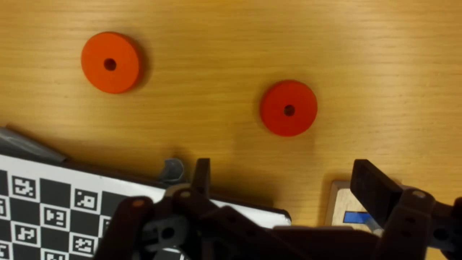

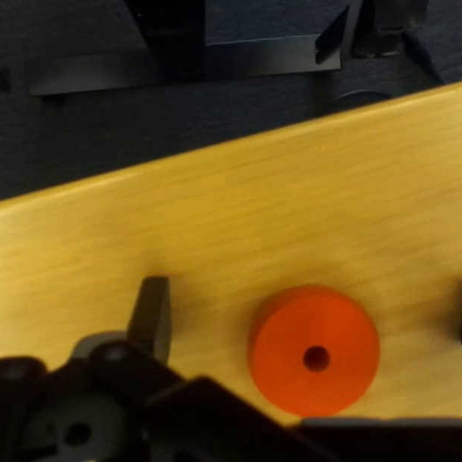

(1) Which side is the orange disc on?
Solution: Right.
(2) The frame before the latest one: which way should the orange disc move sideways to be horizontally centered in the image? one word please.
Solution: Right.
